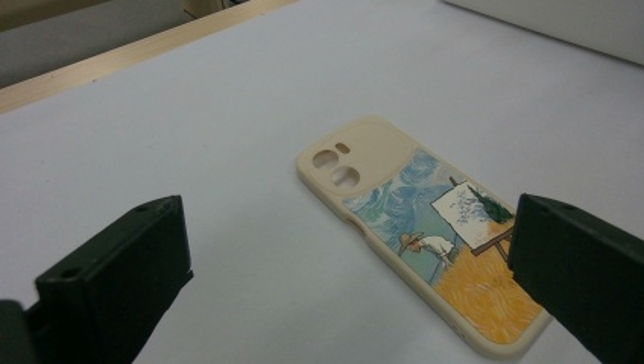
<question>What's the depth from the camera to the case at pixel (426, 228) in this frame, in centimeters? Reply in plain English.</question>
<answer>In this image, the depth of the case at pixel (426, 228) is roughly 19.4 cm.</answer>
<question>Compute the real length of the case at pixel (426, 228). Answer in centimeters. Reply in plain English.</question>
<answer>End to end, the case at pixel (426, 228) spans about 17.1 cm.</answer>
